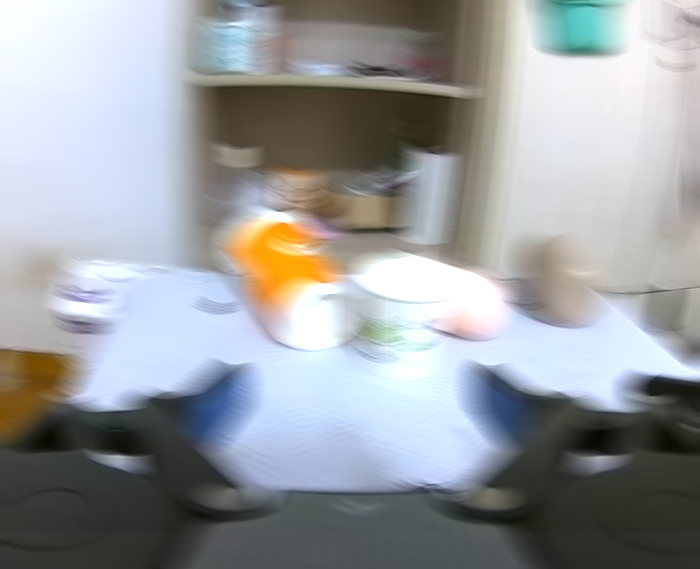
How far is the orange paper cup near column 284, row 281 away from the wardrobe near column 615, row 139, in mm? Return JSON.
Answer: {"answer_mm": 700}
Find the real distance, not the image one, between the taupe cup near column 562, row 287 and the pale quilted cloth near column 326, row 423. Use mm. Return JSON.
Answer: {"answer_mm": 280}
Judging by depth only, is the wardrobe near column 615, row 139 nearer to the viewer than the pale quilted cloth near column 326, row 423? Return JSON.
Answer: {"answer": false}
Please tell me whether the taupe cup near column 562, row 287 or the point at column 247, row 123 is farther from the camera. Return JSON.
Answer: {"answer": "point at column 247, row 123"}
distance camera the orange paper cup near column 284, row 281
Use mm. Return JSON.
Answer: {"answer_mm": 369}
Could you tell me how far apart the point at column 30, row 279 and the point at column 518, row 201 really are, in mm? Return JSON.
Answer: {"answer_mm": 1327}
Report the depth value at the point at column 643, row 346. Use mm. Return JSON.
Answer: {"answer_mm": 405}
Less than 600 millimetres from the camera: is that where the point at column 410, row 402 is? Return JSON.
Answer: {"answer": true}
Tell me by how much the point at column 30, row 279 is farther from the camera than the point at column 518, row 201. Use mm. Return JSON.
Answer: {"answer_mm": 359}
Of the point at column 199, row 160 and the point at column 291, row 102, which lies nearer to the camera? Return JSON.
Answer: {"answer": "point at column 199, row 160"}
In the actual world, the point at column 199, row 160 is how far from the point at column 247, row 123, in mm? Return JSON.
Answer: {"answer_mm": 271}
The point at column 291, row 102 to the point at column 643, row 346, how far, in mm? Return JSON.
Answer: {"answer_mm": 835}
